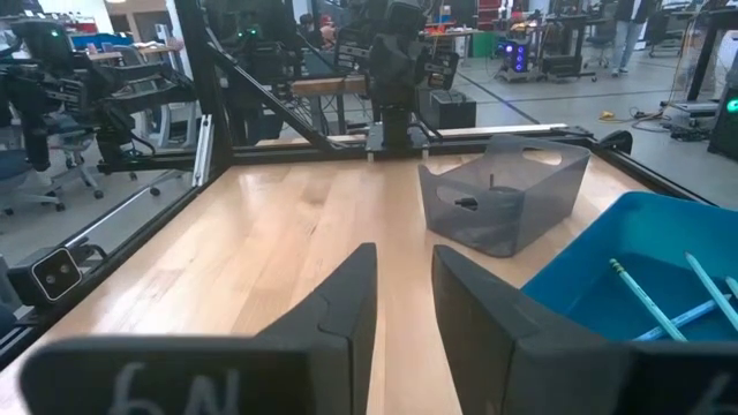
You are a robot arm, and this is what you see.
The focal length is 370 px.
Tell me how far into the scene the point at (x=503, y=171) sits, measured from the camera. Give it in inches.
approximately 22.7 in
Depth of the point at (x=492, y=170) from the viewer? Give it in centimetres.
approximately 58.4 cm
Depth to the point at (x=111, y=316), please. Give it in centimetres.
approximately 37.0 cm
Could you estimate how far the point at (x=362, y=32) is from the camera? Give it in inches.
approximately 21.2 in
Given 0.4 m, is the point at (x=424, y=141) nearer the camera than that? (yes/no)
no
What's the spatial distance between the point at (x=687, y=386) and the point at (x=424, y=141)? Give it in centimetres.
approximately 73.6 cm
